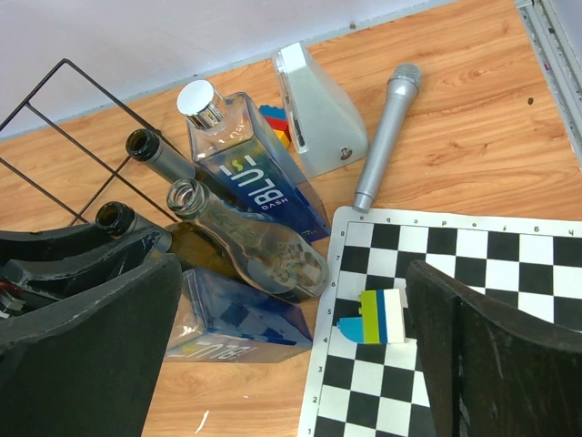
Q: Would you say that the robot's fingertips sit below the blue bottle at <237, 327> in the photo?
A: no
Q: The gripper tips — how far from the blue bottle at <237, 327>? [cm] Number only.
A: 19.9
